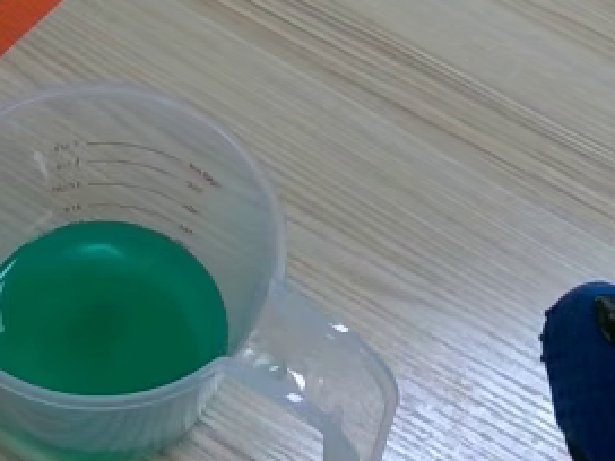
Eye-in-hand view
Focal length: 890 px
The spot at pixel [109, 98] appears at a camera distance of 24.0 cm.
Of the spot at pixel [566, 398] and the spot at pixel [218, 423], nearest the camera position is the spot at pixel [566, 398].
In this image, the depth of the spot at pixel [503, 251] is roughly 35.3 cm.
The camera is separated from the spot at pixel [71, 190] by 26.0 cm.
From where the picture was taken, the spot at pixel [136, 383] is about 26.3 cm away.
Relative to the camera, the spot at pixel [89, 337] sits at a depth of 26.4 cm.
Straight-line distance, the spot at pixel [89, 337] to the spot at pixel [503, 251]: 17.0 cm.
